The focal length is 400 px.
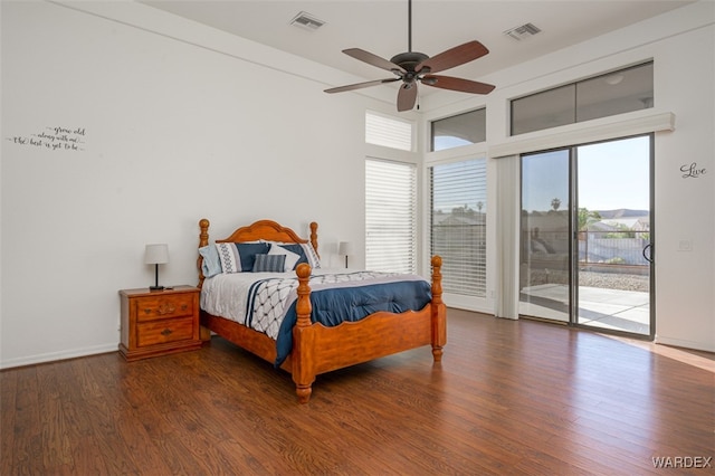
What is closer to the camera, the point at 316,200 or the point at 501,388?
the point at 501,388

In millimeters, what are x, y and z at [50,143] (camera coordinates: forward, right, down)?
(3584, -2749, -846)

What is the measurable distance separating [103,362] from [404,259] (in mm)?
4278

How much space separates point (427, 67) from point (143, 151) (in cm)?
294

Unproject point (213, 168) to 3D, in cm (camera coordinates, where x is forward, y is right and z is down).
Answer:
(453, -163, -79)

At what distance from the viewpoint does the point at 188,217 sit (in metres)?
4.36

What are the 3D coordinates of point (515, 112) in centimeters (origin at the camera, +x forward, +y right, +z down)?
(553, 219, -174)

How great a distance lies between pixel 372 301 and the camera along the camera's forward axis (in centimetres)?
319

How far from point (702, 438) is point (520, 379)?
1104 millimetres

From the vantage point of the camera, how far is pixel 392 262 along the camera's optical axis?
6.31 meters

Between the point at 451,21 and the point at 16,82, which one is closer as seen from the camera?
the point at 16,82

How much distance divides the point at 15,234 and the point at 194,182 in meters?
1.61

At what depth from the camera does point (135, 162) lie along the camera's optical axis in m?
4.02

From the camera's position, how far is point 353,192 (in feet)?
19.0

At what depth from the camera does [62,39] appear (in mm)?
3652

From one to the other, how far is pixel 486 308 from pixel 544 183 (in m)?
1.91

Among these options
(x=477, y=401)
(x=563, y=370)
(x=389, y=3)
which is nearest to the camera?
(x=477, y=401)

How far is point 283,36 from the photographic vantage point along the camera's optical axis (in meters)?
4.67

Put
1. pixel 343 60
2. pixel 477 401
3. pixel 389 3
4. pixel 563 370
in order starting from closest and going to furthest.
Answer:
pixel 477 401 → pixel 563 370 → pixel 389 3 → pixel 343 60

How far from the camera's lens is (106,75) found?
12.7ft

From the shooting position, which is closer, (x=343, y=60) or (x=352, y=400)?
(x=352, y=400)

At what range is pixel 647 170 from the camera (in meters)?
4.29

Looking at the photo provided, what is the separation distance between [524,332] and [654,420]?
2.24m
